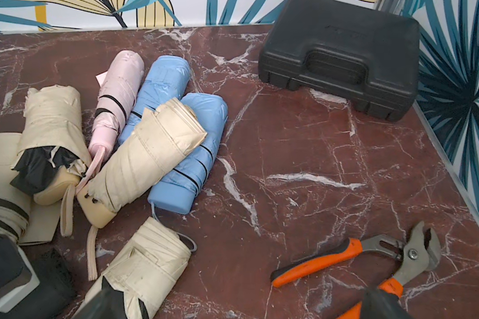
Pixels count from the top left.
Sideways move to line up with the beige umbrella at pixel (x=168, y=134), please. Answer: 88 mm left
so is the light blue umbrella at pixel (x=173, y=194) left of the tool tip or what
Reply YES or NO. Answer: YES
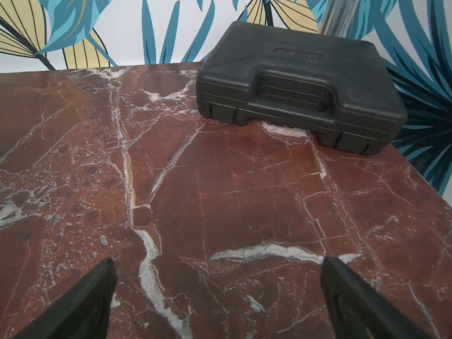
Sideways move to line up with the black case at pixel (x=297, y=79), please. Answer: 90 mm right
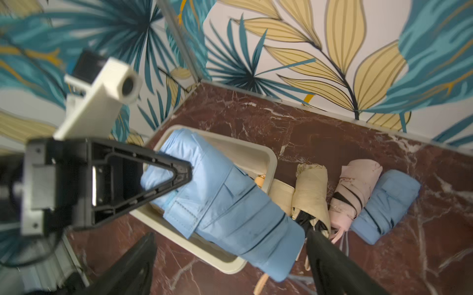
Sideways move to line up with the storage box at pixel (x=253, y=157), please. Answer: 45 mm right
